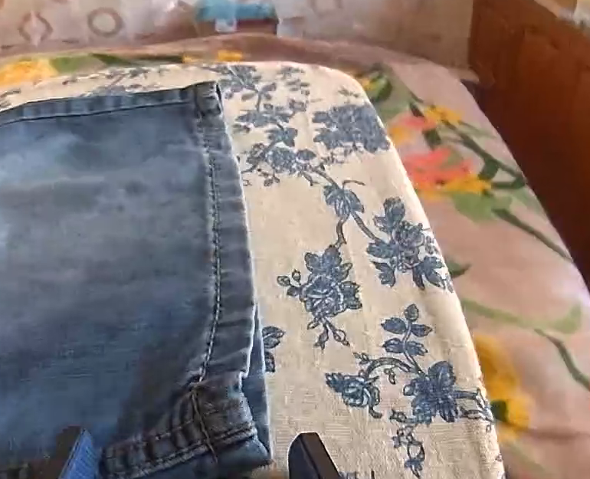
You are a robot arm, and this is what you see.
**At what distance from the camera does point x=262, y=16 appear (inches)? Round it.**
Maybe 68 inches.

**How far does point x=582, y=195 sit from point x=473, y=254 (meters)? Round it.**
Looks like 0.89 meters.

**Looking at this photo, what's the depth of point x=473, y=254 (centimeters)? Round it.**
Roughly 63 centimeters from the viewpoint.

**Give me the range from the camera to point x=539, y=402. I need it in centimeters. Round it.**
Somewhere near 44 centimeters.

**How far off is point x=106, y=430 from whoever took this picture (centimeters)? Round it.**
That's 12 centimeters.

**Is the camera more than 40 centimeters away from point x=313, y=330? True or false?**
False.

